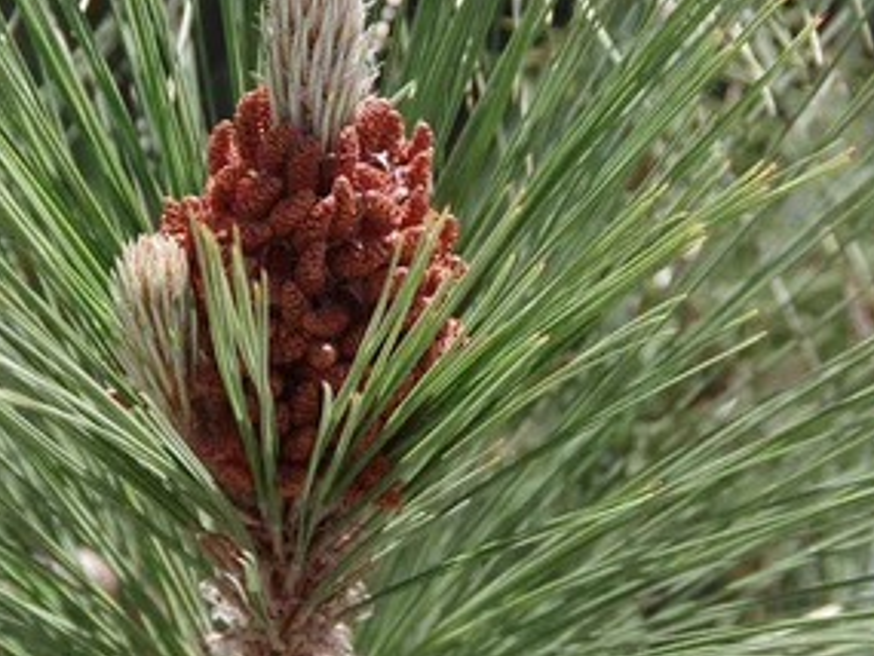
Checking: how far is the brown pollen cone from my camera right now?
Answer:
Approximately 536 millimetres.
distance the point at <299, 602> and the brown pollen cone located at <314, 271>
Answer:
Approximately 78 millimetres.
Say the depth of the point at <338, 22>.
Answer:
Approximately 527 millimetres.
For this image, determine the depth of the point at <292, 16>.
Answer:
Approximately 525 millimetres.
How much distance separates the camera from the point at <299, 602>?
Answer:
Approximately 591 millimetres.
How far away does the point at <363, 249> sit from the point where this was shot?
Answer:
Approximately 541 millimetres.
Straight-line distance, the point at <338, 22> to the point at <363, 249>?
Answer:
Approximately 38 millimetres.
